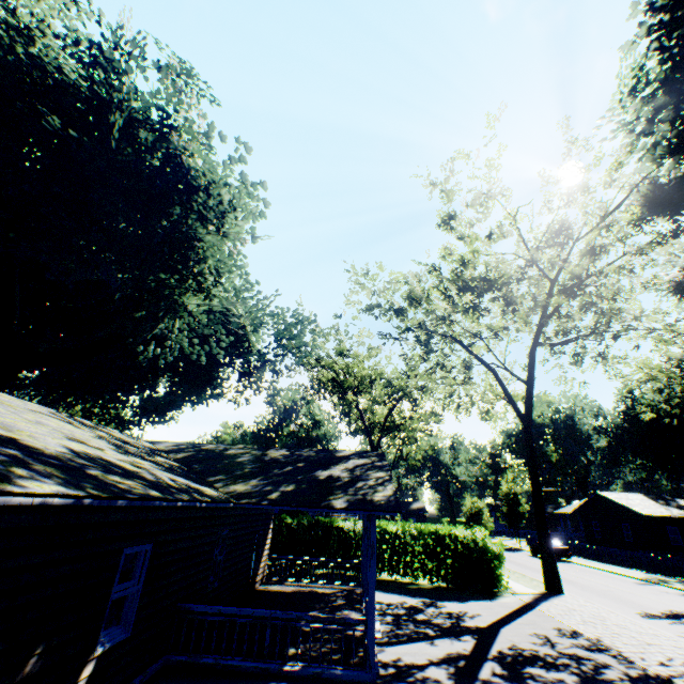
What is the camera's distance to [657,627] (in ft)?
43.4

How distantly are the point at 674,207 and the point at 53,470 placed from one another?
87.9 feet

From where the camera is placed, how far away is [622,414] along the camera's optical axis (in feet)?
184

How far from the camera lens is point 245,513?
45.3ft

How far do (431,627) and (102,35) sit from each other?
93.1ft

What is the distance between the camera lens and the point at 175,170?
15156mm

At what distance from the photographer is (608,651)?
1062 centimetres

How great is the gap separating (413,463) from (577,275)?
1457 inches

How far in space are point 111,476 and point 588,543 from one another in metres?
53.8

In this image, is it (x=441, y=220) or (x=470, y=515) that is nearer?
(x=441, y=220)

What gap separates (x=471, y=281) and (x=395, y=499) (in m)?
16.3

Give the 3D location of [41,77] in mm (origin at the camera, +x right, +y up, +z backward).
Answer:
(-13443, 11819, -15281)

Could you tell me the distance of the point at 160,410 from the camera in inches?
926

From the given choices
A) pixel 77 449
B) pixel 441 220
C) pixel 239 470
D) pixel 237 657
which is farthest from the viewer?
pixel 441 220

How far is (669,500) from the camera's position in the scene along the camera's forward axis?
37.0 m

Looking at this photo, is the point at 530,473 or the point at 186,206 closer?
the point at 186,206

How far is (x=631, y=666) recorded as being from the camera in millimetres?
9609

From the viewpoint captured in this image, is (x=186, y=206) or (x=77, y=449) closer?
(x=77, y=449)

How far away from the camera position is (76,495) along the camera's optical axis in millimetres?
3828

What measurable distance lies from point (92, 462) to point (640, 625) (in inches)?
775

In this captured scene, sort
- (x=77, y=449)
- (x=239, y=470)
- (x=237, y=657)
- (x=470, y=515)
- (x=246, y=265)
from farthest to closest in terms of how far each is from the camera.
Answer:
1. (x=470, y=515)
2. (x=246, y=265)
3. (x=239, y=470)
4. (x=237, y=657)
5. (x=77, y=449)

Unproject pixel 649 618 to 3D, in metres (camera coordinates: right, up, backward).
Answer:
(13.06, -11.74, -14.53)

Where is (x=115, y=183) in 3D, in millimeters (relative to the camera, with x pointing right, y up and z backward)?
(-9005, 6323, -13625)
